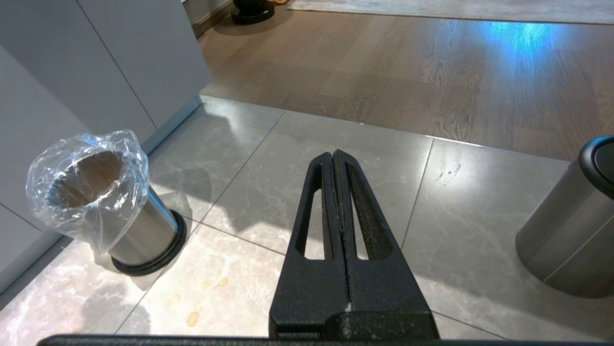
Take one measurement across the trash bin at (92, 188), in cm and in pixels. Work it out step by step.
Real size ≈ 40.0 cm
Edges: (64, 139), (142, 274)
Size in pixels = √((142 − 64)² + (274 − 139)²) = 156 px
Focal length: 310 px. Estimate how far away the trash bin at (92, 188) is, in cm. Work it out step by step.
Depth = focal length × real size ÷ size in pixels = 310 × 40.0 ÷ 156 = 79.5 cm
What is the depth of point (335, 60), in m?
1.456
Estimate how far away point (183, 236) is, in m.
0.909
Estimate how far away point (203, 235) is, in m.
0.912
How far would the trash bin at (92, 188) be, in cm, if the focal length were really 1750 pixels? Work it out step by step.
Depth = focal length × real size ÷ size in pixels = 1750 × 40.0 ÷ 156 = 448.7 cm
